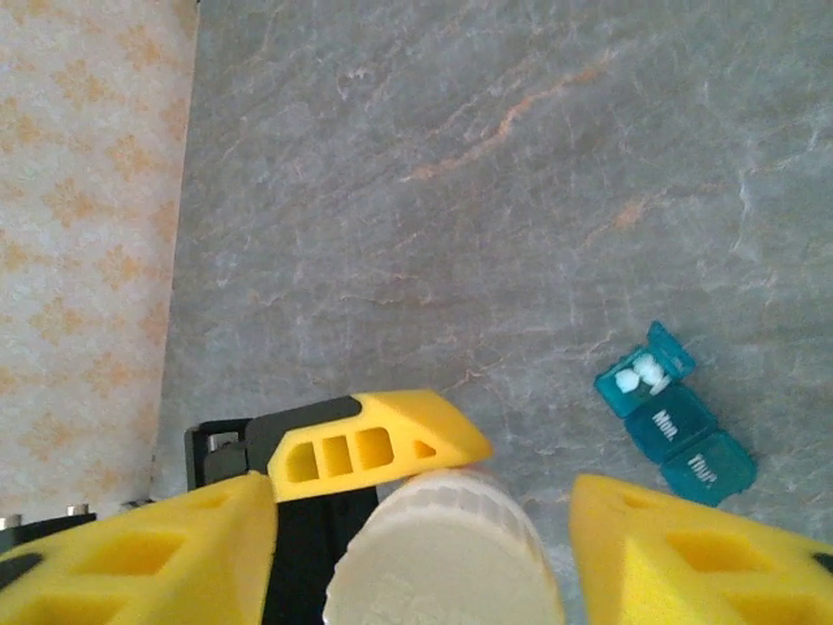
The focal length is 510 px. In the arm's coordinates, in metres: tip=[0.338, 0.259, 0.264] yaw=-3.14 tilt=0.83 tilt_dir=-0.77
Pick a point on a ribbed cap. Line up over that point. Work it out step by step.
Ribbed cap: pixel (443, 554)
Going straight down, the gripper lands at: (423, 499)
Gap right in the image ≈ 0.009 m
Gap up in the image ≈ -0.006 m
Image right, in the arm's axes = (cos(yaw), sin(yaw)) = (cos(-3.14), sin(-3.14)) = (-1.000, -0.002)
Image up, in the arm's axes = (-sin(yaw), cos(yaw)) = (0.002, -1.000)
Move = gap right · image right + gap up · image up = 0.009 · (-1.000, -0.002) + (-0.006) · (0.002, -1.000) = (-0.009, 0.006) m
New position = tip + move = (0.338, 0.259) + (-0.009, 0.006) = (0.329, 0.265) m
Length of the move = √((-0.009)² + 0.006²) = 0.011 m
Already lined up (within 0.02 m)? 0.011 < 0.02, so yes
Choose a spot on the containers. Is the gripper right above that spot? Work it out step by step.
Containers: pixel (680, 419)
Going straight down, the gripper lands at: (423, 499)
Gap right in the image ≈ -0.001 m
Gap up in the image ≈ -0.009 m (measured in the arm's xy plane; from this camera angle, the point appears above the landing spot)
Image right, in the arm's axes = (cos(yaw), sin(yaw)) = (cos(-3.14), sin(-3.14)) = (-1.000, -0.002)
Image up, in the arm's axes = (-sin(yaw), cos(yaw)) = (0.002, -1.000)
Move = gap right · image right + gap up · image up = -0.001 · (-1.000, -0.002) + (-0.009) · (0.002, -1.000) = (0.001, 0.009) m
New position = tip + move = (0.338, 0.259) + (0.001, 0.009) = (0.339, 0.268) m
Length of the move = √(0.001² + 0.009²) = 0.009 m
Lined up (within 0.02 m)? 0.009 < 0.02, so yes
